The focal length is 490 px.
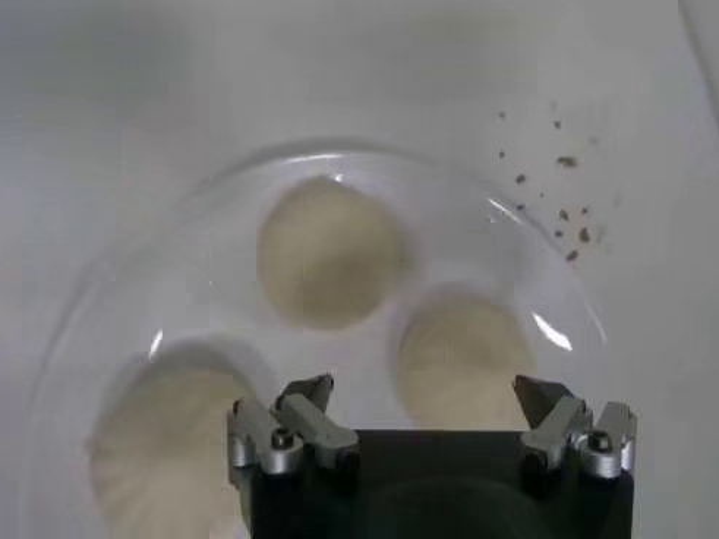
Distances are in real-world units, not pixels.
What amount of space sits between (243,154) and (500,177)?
0.171m

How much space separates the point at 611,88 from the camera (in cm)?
36.4

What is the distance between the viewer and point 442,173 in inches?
11.61

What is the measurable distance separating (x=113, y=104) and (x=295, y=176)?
0.400ft

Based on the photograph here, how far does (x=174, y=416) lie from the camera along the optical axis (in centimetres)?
24.3

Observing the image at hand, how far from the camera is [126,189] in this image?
0.971ft

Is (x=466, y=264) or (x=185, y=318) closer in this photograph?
(x=185, y=318)

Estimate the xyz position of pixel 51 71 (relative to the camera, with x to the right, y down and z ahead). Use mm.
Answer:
(-183, -118, 307)

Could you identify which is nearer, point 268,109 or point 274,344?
point 274,344

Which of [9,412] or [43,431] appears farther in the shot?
[9,412]

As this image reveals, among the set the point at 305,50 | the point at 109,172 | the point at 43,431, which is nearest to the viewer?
the point at 43,431

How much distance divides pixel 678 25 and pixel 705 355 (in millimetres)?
280

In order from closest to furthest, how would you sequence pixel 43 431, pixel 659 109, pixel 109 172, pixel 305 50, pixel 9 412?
pixel 43 431 → pixel 9 412 → pixel 109 172 → pixel 305 50 → pixel 659 109

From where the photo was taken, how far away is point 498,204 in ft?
0.975

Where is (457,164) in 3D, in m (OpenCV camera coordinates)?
(0.068, -0.071, 0.328)

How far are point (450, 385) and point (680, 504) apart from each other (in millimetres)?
182

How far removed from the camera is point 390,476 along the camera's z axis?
142 mm

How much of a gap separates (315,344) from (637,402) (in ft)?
0.720

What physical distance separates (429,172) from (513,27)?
161 millimetres

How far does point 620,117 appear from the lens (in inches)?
14.11

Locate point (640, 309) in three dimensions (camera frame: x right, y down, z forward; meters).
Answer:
(0.198, 0.028, 0.324)

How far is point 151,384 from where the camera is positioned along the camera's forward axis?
0.258m

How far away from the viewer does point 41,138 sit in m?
0.297
